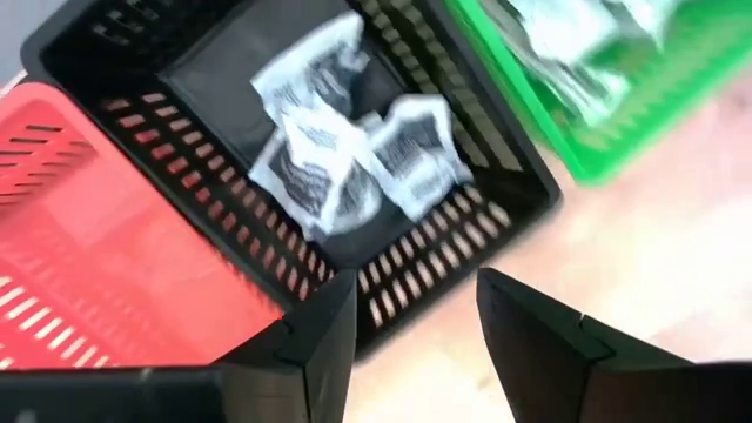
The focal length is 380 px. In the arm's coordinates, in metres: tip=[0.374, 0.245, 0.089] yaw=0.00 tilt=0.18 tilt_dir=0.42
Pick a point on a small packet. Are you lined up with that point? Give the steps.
Small packet: at (414, 163)
Where the gripper would land: (373, 211)
Gap right in the image ≈ 0.019 m
Gap up in the image ≈ 0.023 m
Image right, in the arm's axes = (cos(yaw), sin(yaw)) = (cos(0.00), sin(0.00)) = (1.000, 0.000)
Image up, in the arm's axes = (-sin(yaw), cos(yaw)) = (0.000, 1.000)
Move = gap right * image right + gap up * image up = 0.019 * (1.000, 0.000) + 0.023 * (0.000, 1.000) = (0.019, 0.023) m
Goal = tip + move = (0.374, 0.245) + (0.019, 0.023) = (0.393, 0.268) m
Length of the move = sqrt(0.019^2 + 0.023^2) = 0.030 m
Lined up (within 0.02 m)? 0.030 >= 0.02, so no
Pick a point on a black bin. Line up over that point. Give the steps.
Black bin: at (108, 47)
Where the gripper would land: (373, 211)
Gap right in the image ≈ -0.093 m
Gap up in the image ≈ 0.068 m
Image right, in the arm's axes = (cos(yaw), sin(yaw)) = (cos(0.00), sin(0.00)) = (1.000, 0.000)
Image up, in the arm's axes = (-sin(yaw), cos(yaw)) = (0.000, 1.000)
Move = gap right * image right + gap up * image up = -0.093 * (1.000, 0.000) + 0.068 * (0.000, 1.000) = (-0.093, 0.068) m
Goal = tip + move = (0.374, 0.245) + (-0.093, 0.068) = (0.281, 0.313) m
Length of the move = sqrt((-0.093)^2 + 0.068^2) = 0.115 m
Lined up to begin with (within 0.02 m)? 0.115 >= 0.02, so no
